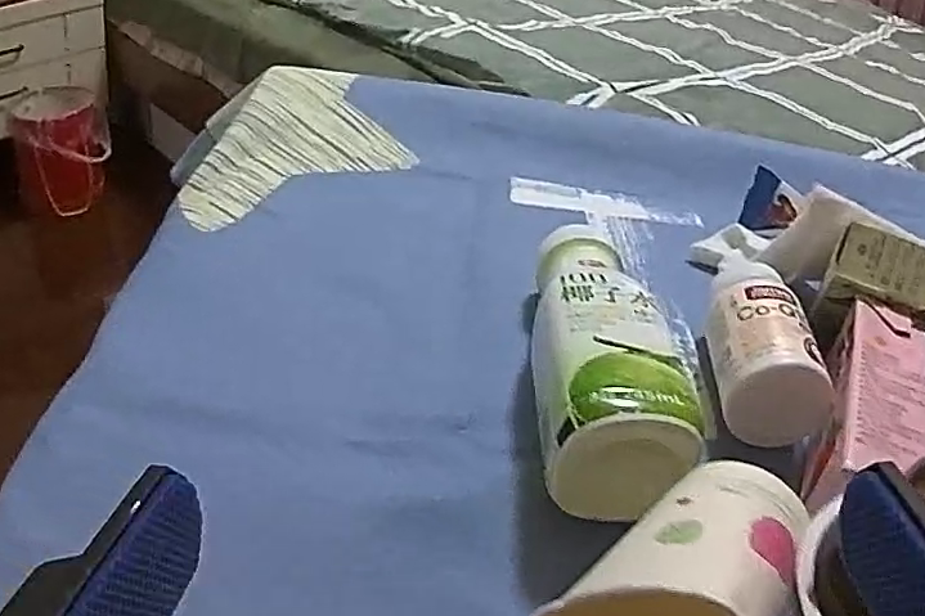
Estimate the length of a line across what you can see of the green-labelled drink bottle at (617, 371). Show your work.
Real size: about 5.7 cm
Edge pixels: (533, 383), (688, 361)
Size in the image = sqrt((688 - 533)^2 + (383 - 361)^2) = 157 px
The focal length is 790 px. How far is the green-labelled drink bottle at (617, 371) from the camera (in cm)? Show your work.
Distance from the camera = focal length * real size / size in the image = 790 * 5.7 / 157 = 28.7 cm
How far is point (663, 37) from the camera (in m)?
1.514
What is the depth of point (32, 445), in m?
0.263
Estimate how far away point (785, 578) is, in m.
0.192
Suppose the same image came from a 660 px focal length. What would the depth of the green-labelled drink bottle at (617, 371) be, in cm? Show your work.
Distance from the camera = focal length * real size / size in the image = 660 * 5.7 / 157 = 24.0 cm
